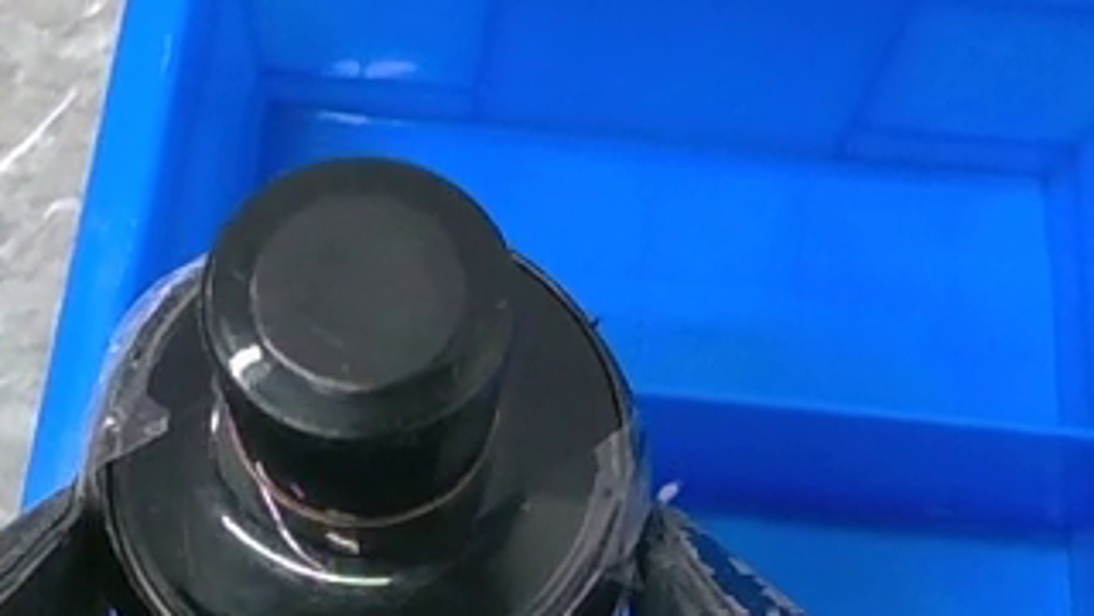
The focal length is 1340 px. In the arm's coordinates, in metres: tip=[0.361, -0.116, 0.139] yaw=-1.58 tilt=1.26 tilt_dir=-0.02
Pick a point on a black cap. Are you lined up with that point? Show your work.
Black cap: at (360, 278)
Going straight down, the gripper lands at: (376, 530)
Offset right in the picture ≈ -0.002 m
Offset up in the picture ≈ 0.006 m
Picture right, in the arm's axes = (cos(yaw), sin(yaw)) = (cos(-1.58), sin(-1.58)) = (-0.009, -1.000)
Picture up, in the arm's axes = (-sin(yaw), cos(yaw)) = (1.000, -0.009)
Move = offset right * picture right + offset up * picture up = -0.002 * (-0.009, -1.000) + 0.006 * (1.000, -0.009) = (0.006, 0.002) m
Target = tip + move = (0.361, -0.116) + (0.006, 0.002) = (0.367, -0.114) m
Length of the move = sqrt(0.006^2 + 0.002^2) = 0.006 m
Lined up (within 0.02 m)? 0.006 < 0.02, so yes
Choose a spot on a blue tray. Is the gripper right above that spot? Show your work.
Blue tray: at (931, 183)
Going straight down, the gripper lands at: (376, 530)
Offset right in the picture ≈ 0.122 m
Offset up in the picture ≈ 0.113 m
Picture right, in the arm's axes = (cos(yaw), sin(yaw)) = (cos(-1.58), sin(-1.58)) = (-0.009, -1.000)
Picture up, in the arm's axes = (-sin(yaw), cos(yaw)) = (1.000, -0.009)
Move = offset right * picture right + offset up * picture up = 0.122 * (-0.009, -1.000) + 0.113 * (1.000, -0.009) = (0.112, -0.123) m
Target = tip + move = (0.361, -0.116) + (0.112, -0.123) = (0.473, -0.239) m
Length of the move = sqrt(0.112^2 + (-0.123)^2) = 0.166 m
Lined up (within 0.02 m)? 0.166 >= 0.02, so no
